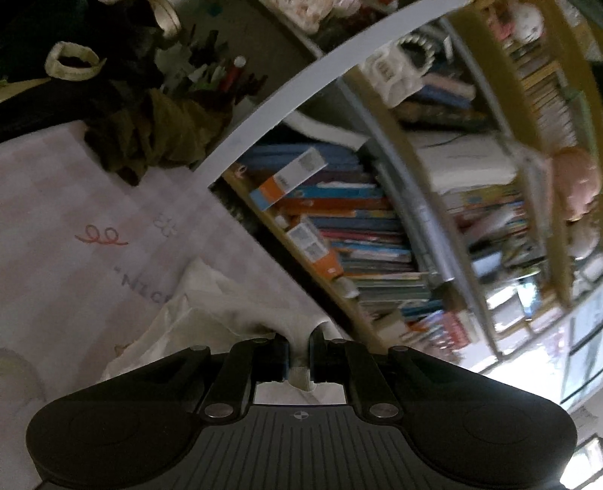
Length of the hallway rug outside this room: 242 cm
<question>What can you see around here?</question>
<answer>There are shelves of books and plush toys, a pale checked surface, a crumpled white cloth, some dark fabric and a black gripper.</answer>
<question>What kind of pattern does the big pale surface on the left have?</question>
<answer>It has a soft pinkish-white checked pattern with small doodles and lettering on it.</answer>
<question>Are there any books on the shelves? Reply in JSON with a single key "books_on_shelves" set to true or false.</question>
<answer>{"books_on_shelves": true}</answer>
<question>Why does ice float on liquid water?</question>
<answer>Ice floats because water expands as it freezes, making it less dense than the liquid.</answer>
<question>Does the pink patterned counter seen at x=75, y=210 appear deeper in the image than point x=346, y=215? (yes/no)</question>
<answer>No</answer>
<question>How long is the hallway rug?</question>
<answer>242 cm</answer>
